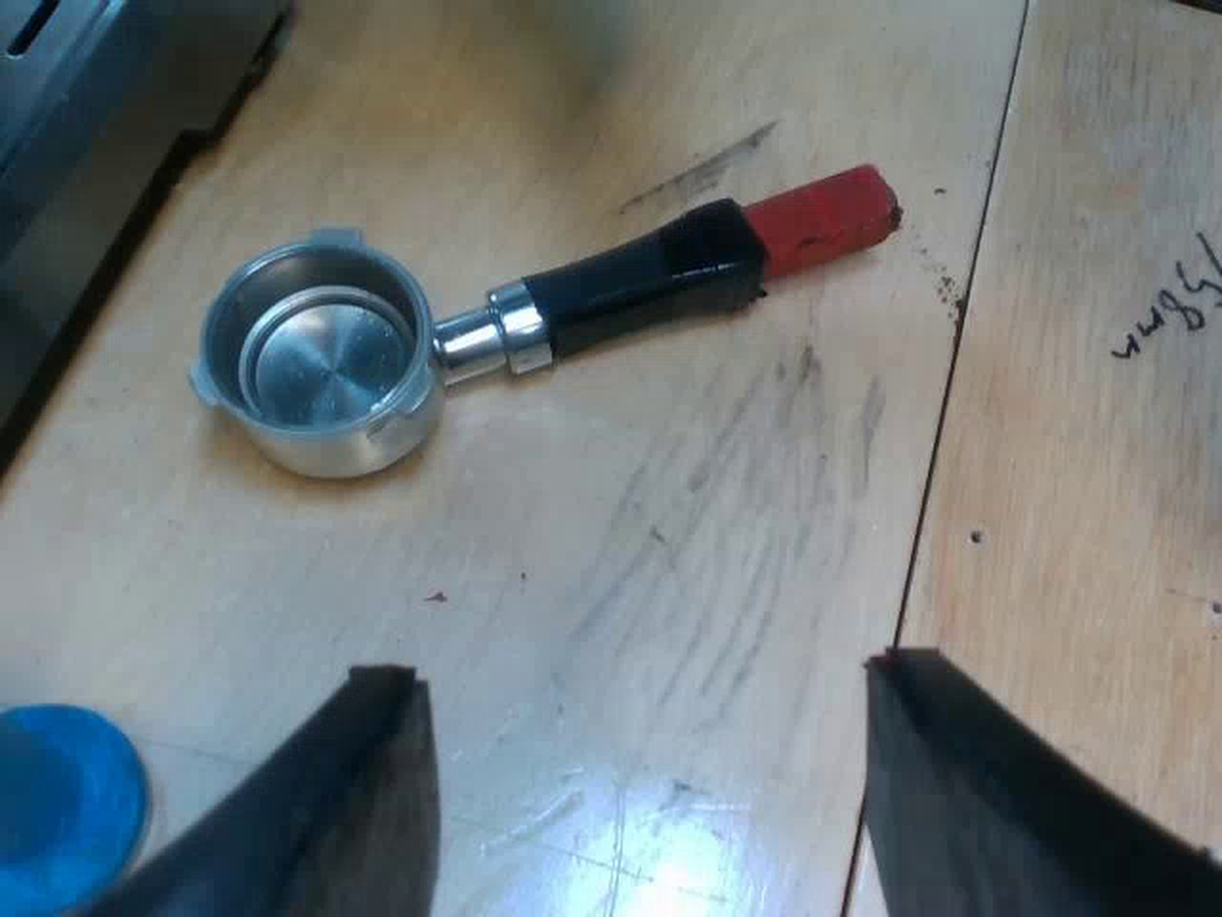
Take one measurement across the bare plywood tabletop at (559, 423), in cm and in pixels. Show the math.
True span ≈ 24.4 cm
Edge pixels: (97, 329), (916, 497)
Span in pixels = √((916 - 97)² + (497 - 329)²) = 836 px
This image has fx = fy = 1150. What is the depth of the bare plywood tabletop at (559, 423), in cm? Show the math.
Depth = focal length · true span / span in pixels = 1150 · 24.4 / 836 = 33.6 cm
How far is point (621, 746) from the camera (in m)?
0.30
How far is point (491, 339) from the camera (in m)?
0.33
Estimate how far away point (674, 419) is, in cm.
34.2
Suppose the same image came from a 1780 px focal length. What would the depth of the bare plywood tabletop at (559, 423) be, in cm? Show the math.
Depth = focal length · true span / span in pixels = 1780 · 24.4 / 836 = 52.0 cm
